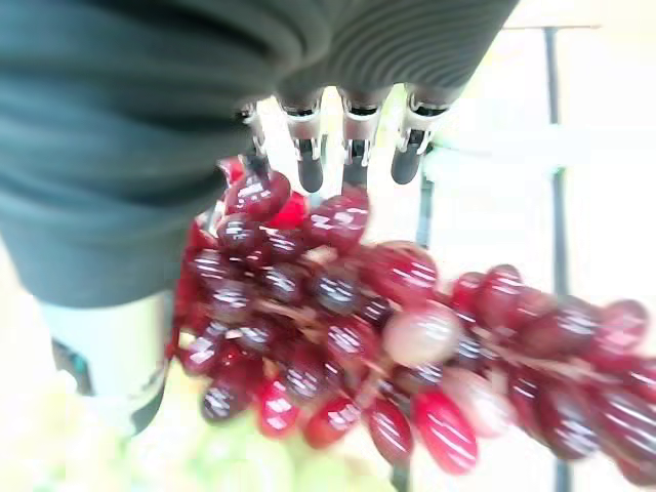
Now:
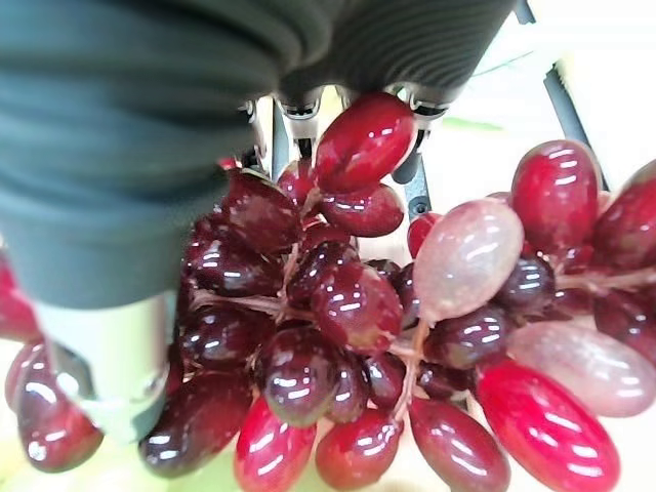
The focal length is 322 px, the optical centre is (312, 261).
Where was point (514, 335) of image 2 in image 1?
[447, 374]
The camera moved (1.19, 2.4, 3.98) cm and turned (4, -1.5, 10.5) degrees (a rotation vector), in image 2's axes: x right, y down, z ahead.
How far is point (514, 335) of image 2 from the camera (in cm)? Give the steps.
Match in image 1: (447, 374)
Lens distortion: small
Without the rotation = (447, 374) rotated by (-4, 1.5, -10.5) degrees = (482, 373)
Parallax in y = 373 − 335 = 38 px
Pixels from centre = 373 − 261 = 112 px
Depth = (focal length × move down − pixels from centre × move ahead) ÷ parallax = (322 × 2.4 − 112 × 3.98) ÷ 38 = (772.8 − 445.76) ÷ 38 = 327.04 ÷ 38 = 8.6 cm
